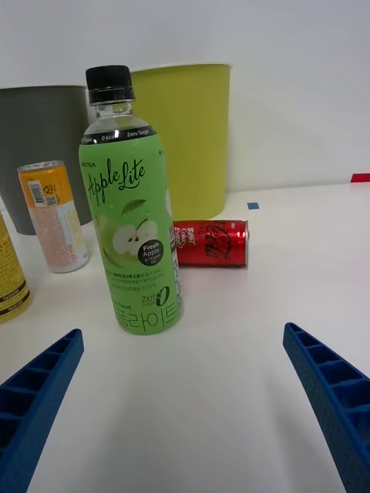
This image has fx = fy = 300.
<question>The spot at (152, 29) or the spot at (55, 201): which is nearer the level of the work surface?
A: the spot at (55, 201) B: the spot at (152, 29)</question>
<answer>A</answer>
